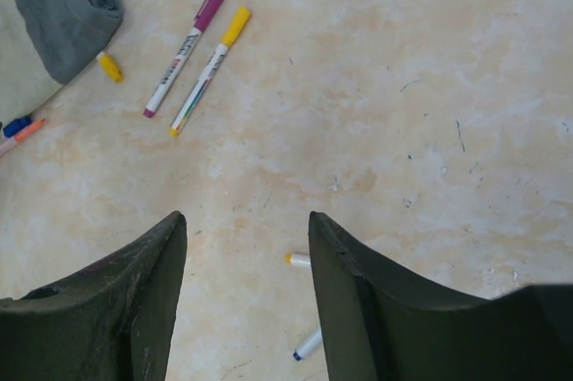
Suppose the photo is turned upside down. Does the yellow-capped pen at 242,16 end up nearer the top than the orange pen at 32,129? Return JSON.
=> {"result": "no"}
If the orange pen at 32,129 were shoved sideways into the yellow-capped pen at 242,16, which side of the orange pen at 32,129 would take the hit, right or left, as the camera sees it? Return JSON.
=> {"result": "right"}
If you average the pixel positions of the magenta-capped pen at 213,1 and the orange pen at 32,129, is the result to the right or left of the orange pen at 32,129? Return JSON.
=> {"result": "right"}
